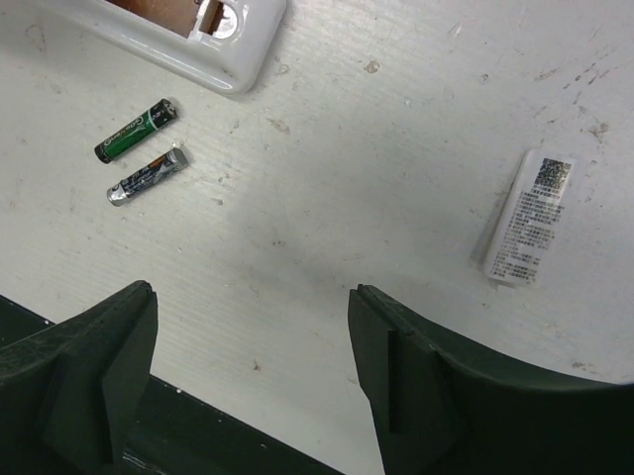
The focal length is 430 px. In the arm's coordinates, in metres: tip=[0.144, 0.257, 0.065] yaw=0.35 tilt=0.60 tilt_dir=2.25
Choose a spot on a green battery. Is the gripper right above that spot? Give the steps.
Green battery: at (159, 116)
Spot straight below the gripper: (280, 237)
Offset right in the picture ≈ -0.054 m
Offset up in the picture ≈ 0.056 m
Picture right, in the arm's axes = (cos(yaw), sin(yaw)) = (cos(0.35), sin(0.35)) = (0.939, 0.343)
Picture up, in the arm's axes = (-sin(yaw), cos(yaw)) = (-0.343, 0.939)
Move = offset right · picture right + offset up · picture up = -0.054 · (0.939, 0.343) + 0.056 · (-0.343, 0.939) = (-0.070, 0.034) m
Goal = tip + move = (0.144, 0.257) + (-0.070, 0.034) = (0.074, 0.291) m
Length of the move = √((-0.070)² + 0.034²) = 0.078 m
Lined up (within 0.02 m)? 0.078 ≥ 0.02, so no
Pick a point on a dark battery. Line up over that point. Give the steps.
Dark battery: at (171, 162)
Spot straight below the gripper: (280, 237)
Offset right in the picture ≈ -0.049 m
Offset up in the picture ≈ 0.036 m
Picture right, in the arm's axes = (cos(yaw), sin(yaw)) = (cos(0.35), sin(0.35)) = (0.939, 0.343)
Picture up, in the arm's axes = (-sin(yaw), cos(yaw)) = (-0.343, 0.939)
Move = offset right · picture right + offset up · picture up = -0.049 · (0.939, 0.343) + 0.036 · (-0.343, 0.939) = (-0.058, 0.017) m
Goal = tip + move = (0.144, 0.257) + (-0.058, 0.017) = (0.086, 0.274) m
Length of the move = √((-0.058)² + 0.017²) = 0.060 m
Lined up before moving (within 0.02 m)? 0.060 ≥ 0.02, so no
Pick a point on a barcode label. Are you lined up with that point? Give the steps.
Barcode label: at (548, 178)
Spot straight below the gripper: (280, 237)
Offset right in the picture ≈ 0.109 m
Offset up in the picture ≈ 0.033 m
Picture right, in the arm's axes = (cos(yaw), sin(yaw)) = (cos(0.35), sin(0.35)) = (0.939, 0.343)
Picture up, in the arm's axes = (-sin(yaw), cos(yaw)) = (-0.343, 0.939)
Move = offset right · picture right + offset up · picture up = 0.109 · (0.939, 0.343) + 0.033 · (-0.343, 0.939) = (0.091, 0.068) m
Goal = tip + move = (0.144, 0.257) + (0.091, 0.068) = (0.235, 0.325) m
Length of the move = √(0.091² + 0.068²) = 0.114 m
Lined up (within 0.02 m)? 0.114 ≥ 0.02, so no
